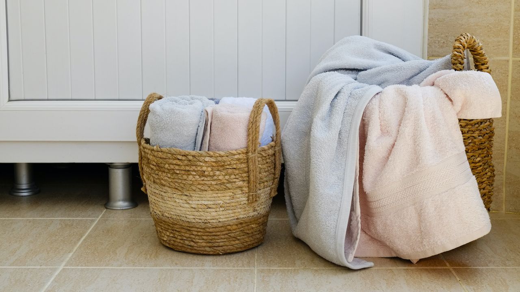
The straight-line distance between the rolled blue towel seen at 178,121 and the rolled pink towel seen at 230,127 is 0.1 m.
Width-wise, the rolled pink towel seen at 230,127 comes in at 0.1 m.
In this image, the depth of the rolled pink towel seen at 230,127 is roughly 1.6 m.
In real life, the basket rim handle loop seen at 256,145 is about 0.2 m long.
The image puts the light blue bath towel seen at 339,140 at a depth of 1.6 m.
